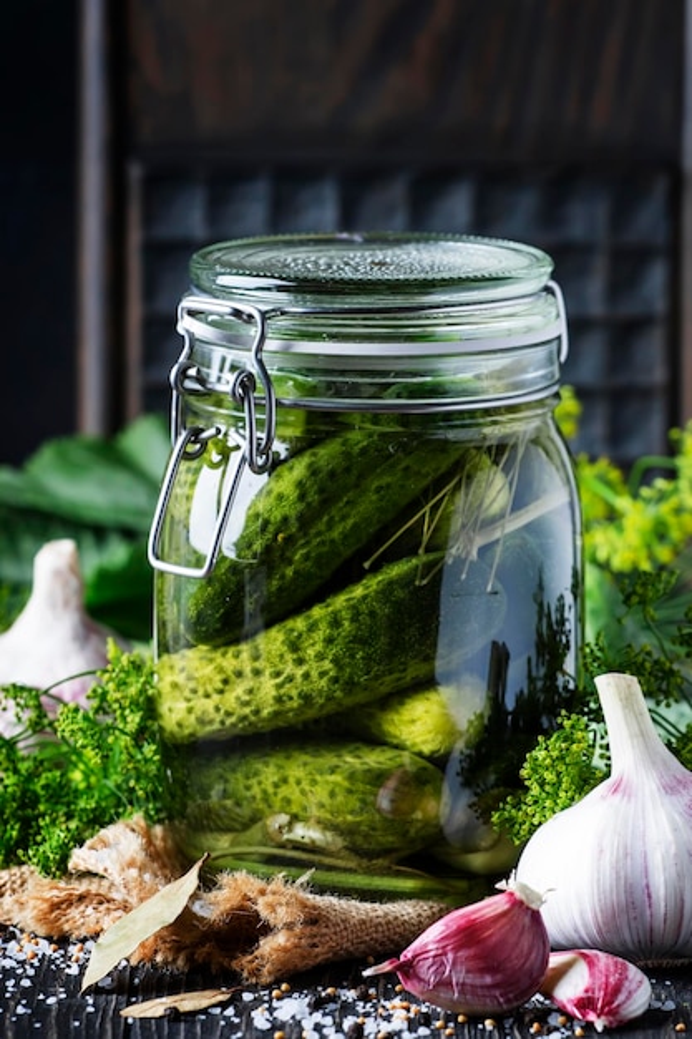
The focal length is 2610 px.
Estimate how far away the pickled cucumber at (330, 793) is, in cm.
63.0
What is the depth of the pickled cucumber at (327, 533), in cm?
62.7
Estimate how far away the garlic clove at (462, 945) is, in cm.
58.7
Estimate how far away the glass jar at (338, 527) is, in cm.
63.1
